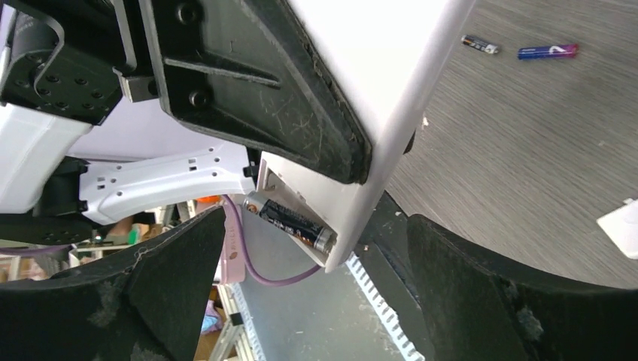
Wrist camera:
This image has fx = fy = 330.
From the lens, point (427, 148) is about 15 in away.
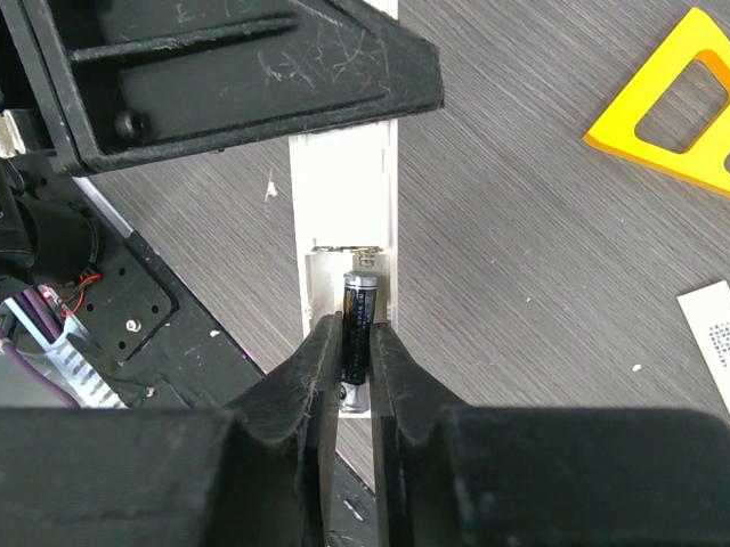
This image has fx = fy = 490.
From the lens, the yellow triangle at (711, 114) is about 12 in away.
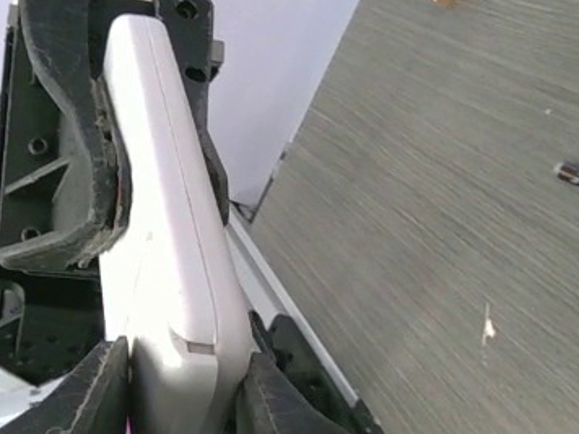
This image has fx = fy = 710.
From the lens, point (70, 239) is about 7 in away.
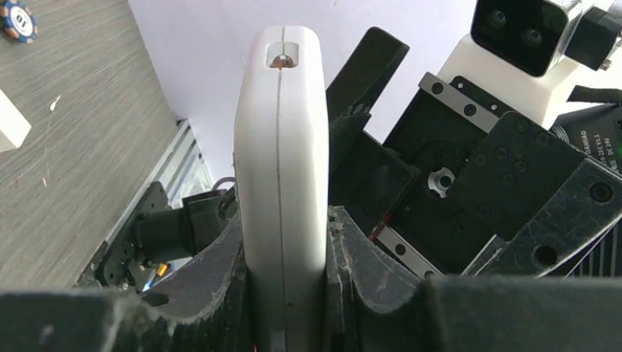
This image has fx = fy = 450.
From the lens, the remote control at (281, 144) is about 3 in away.
